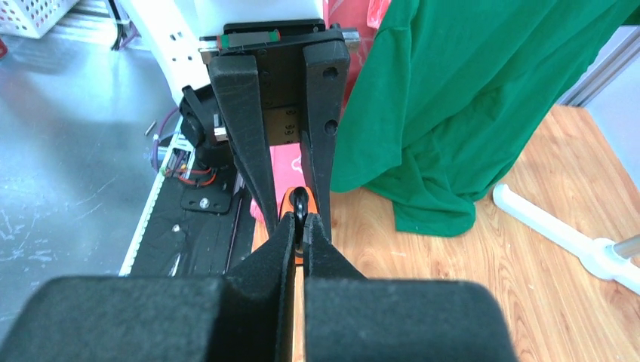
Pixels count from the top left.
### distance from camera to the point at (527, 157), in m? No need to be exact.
0.63 m

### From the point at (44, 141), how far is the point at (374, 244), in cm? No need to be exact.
53 cm

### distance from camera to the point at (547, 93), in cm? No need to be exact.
47 cm

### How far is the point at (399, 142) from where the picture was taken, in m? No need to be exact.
0.37 m

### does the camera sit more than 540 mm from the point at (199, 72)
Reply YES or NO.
NO

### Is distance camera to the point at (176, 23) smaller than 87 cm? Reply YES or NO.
YES

